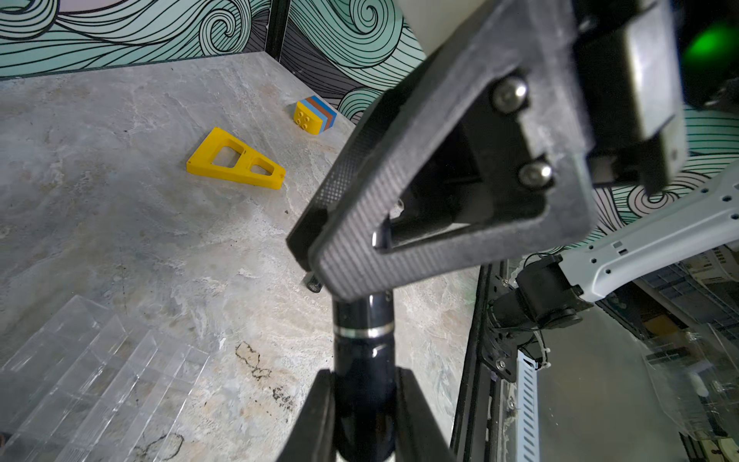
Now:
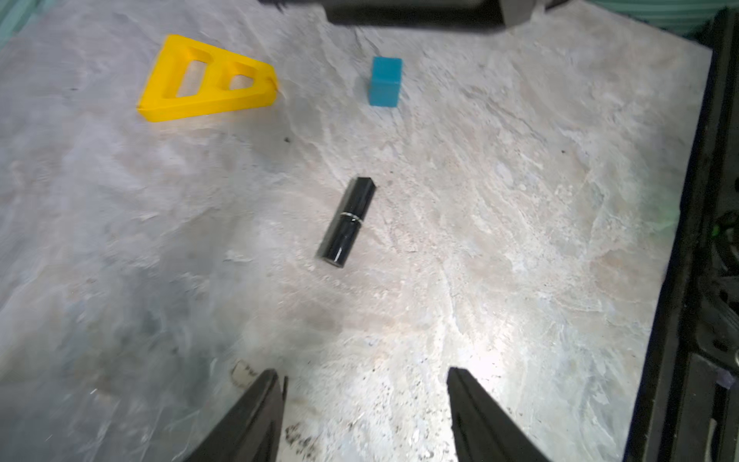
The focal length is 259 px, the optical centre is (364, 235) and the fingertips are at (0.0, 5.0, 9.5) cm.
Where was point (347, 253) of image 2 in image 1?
[322, 285]
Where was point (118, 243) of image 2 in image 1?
[151, 246]
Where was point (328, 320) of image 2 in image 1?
[306, 323]
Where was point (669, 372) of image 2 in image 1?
[473, 371]
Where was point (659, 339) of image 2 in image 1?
[469, 355]
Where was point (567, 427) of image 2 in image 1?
[431, 396]
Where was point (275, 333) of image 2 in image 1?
[270, 327]
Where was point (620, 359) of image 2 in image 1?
[454, 363]
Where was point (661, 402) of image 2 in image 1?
[470, 385]
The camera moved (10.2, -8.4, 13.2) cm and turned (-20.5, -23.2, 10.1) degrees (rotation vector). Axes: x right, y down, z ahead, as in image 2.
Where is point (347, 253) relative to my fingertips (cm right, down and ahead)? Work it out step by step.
Same point in image 1: (322, 285)
Lens distortion: small
Without the rotation = (322, 285) rotated by (20.5, 23.2, -10.1) degrees = (430, 188)
Shift in x = 430 - 347 = 83 px
Pixels from centre = 430 - 364 = 66 px
Depth = (focal length * move right - pixels from centre * move ahead) / shift = (259 * 10.2 - 66 * 13.2) / 83 = (2641.8 - 871.2) / 83 = 1770.6 / 83 = 21.3 cm
Right of the camera = (x - centre x) * depth / focal length = (347 - 364) * 21.3 / 259 = -1.4 cm
Down from the camera = (y - centre y) * depth / focal length = (253 - 235) * 21.3 / 259 = 1.5 cm
From the fingertips = (right, down, depth) - fingertips = (-1.4, 1.5, 21.3) - (0.0, 5.0, 9.5) = (-1.4, -3.5, 11.8) cm
Between the fingers? no
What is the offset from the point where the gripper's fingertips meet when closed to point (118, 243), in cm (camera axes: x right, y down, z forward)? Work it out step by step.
Same point in image 1: (151, 246)
Lens distortion: small
Without the rotation = (151, 246) rotated by (20.5, 23.2, -10.1) degrees = (282, 180)
Shift in x = 282 - 118 = 164 px
Pixels from centre = 282 - 364 = -82 px
Depth = (focal length * move right - pixels from centre * move ahead) / shift = (259 * 10.2 - (-82) * 13.2) / 164 = (2641.8 - (-1082.4)) / 164 = 3724.2 / 164 = 22.7 cm
Right of the camera = (x - centre x) * depth / focal length = (118 - 364) * 22.7 / 259 = -21.6 cm
Down from the camera = (y - centre y) * depth / focal length = (243 - 235) * 22.7 / 259 = 0.7 cm
From the fingertips = (right, down, depth) - fingertips = (-21.6, 0.7, 22.7) - (0.0, 5.0, 9.5) = (-21.6, -4.3, 13.2) cm
Between the fingers? no
